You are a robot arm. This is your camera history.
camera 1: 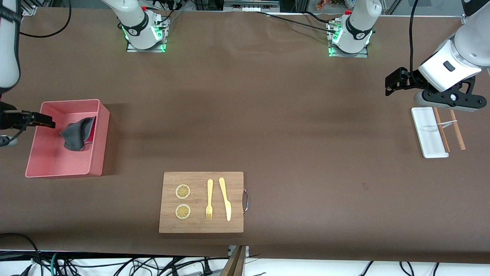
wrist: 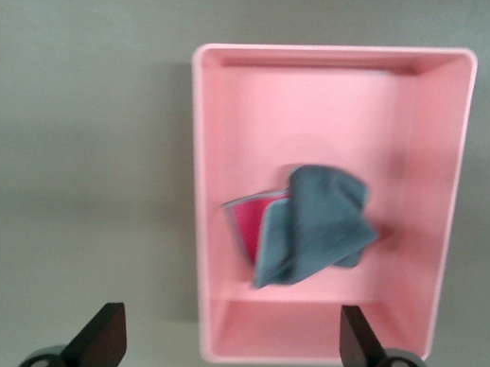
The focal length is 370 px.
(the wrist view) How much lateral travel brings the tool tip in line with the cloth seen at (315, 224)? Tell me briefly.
Roughly 7.5 cm right.

